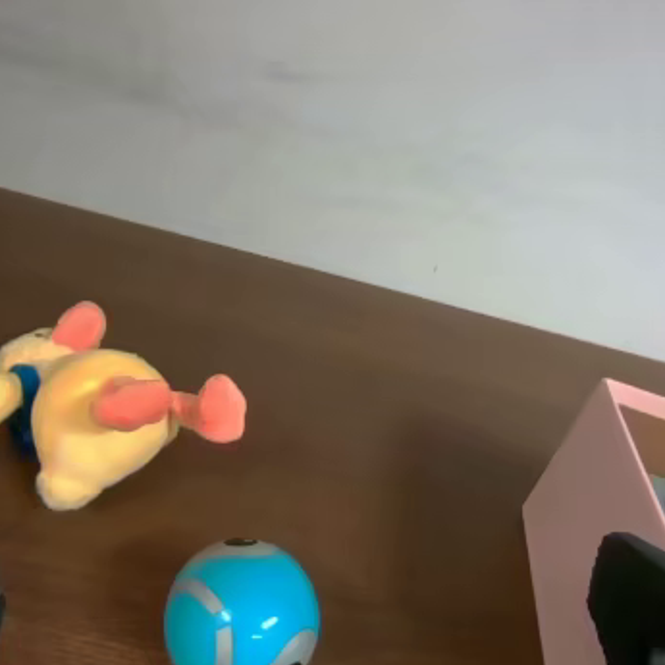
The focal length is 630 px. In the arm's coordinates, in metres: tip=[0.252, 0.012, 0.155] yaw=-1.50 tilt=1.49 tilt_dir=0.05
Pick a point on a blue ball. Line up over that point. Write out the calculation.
Blue ball: pixel (241, 604)
Going straight down, the gripper lands: below the image
Offset right in the image ~ 0.008 m
Offset up in the image ~ 0.076 m
Image right, in the arm's axes = (cos(yaw), sin(yaw)) = (cos(-1.50), sin(-1.50)) = (0.071, -0.997)
Image up, in the arm's axes = (-sin(yaw), cos(yaw)) = (0.997, 0.071)
Move = offset right * image right + offset up * image up = 0.008 * (0.071, -0.997) + 0.076 * (0.997, 0.071) = (0.076, -0.003) m
Goal = tip + move = (0.252, 0.012) + (0.076, -0.003) = (0.328, 0.009) m
Distance to move = sqrt(0.076**2 + (-0.003)**2) = 0.076 m
Lined up already (within 0.02 m)? 0.076 >= 0.02, so no
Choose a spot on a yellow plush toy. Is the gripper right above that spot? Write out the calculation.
Yellow plush toy: pixel (87, 403)
Going straight down, the gripper lands: below the image
Offset right in the image ~ -0.070 m
Offset up in the image ~ 0.160 m
Image right, in the arm's axes = (cos(yaw), sin(yaw)) = (cos(-1.50), sin(-1.50)) = (0.071, -0.997)
Image up, in the arm's axes = (-sin(yaw), cos(yaw)) = (0.997, 0.071)
Move = offset right * image right + offset up * image up = -0.070 * (0.071, -0.997) + 0.160 * (0.997, 0.071) = (0.155, 0.081) m
Goal = tip + move = (0.252, 0.012) + (0.155, 0.081) = (0.407, 0.093) m
Distance to move = sqrt(0.155**2 + 0.081**2) = 0.175 m
Lined up (within 0.02 m)? 0.175 >= 0.02, so no
